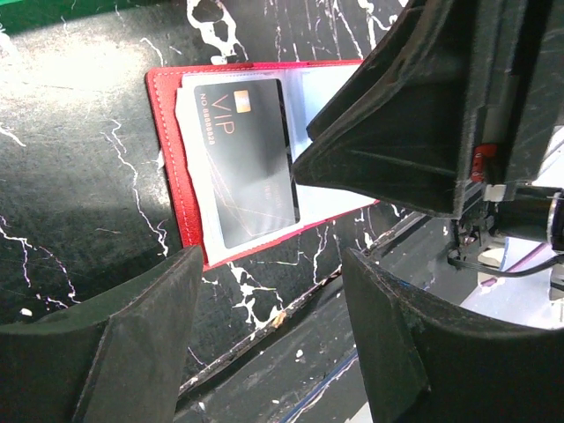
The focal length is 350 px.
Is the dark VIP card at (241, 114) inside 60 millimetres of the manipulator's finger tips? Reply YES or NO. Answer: NO
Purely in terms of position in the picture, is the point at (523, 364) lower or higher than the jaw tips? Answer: lower
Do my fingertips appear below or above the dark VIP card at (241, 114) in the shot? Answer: below
